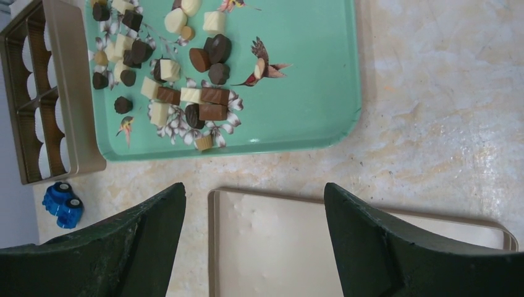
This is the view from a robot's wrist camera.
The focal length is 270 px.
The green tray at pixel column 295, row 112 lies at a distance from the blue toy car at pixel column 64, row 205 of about 51 centimeters.
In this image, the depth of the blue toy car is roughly 52 centimeters.
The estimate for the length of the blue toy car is 9 centimeters.
